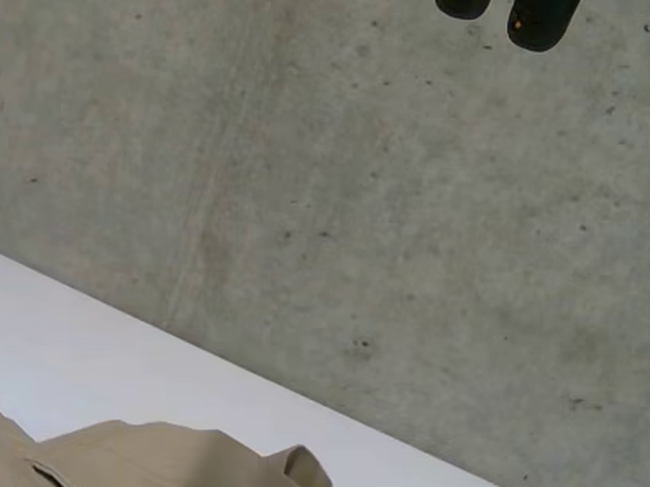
**Question:** What is the Euclidean distance between pixel (x=99, y=263) and pixel (x=184, y=422), in cm?
**Answer:** approximately 24.1 cm

**Question:** What is the Euclidean distance between pixel (x=427, y=235) and pixel (x=581, y=128), in cm?
**Answer:** approximately 16.9 cm

**Question:** What is the Euclidean distance between pixel (x=649, y=477) and pixel (x=224, y=25), in cm?
**Answer:** approximately 59.4 cm

**Question:** How far back from the lens is pixel (x=99, y=263), in cm?
**Answer:** approximately 72.2 cm

**Question:** how far away is pixel (x=224, y=25) from the camera in this shot
(Unit: cm)
**Answer:** approximately 65.2 cm

**Question:** What depth would a depth sensor at the camera report for pixel (x=649, y=477), in cm?
**Answer:** approximately 63.5 cm

**Question:** Estimate the distance from the camera to pixel (x=184, y=422). (Unit: cm)
**Answer:** approximately 57.2 cm

**Question:** the depth at pixel (x=427, y=235), in cm?
**Answer:** approximately 64.1 cm

